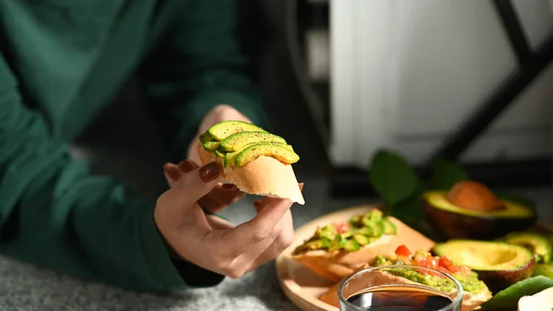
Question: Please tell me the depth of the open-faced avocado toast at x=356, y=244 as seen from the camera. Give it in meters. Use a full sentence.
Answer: The open-faced avocado toast at x=356, y=244 has a depth from the camera of 0.744 meters.

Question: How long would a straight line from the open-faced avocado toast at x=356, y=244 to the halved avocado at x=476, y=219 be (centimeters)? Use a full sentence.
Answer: The vector from the open-faced avocado toast at x=356, y=244 to the halved avocado at x=476, y=219 has a length of 11.2 centimeters.

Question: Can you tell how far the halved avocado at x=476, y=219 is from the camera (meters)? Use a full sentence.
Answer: The halved avocado at x=476, y=219 has a depth from the camera of 0.794 meters.

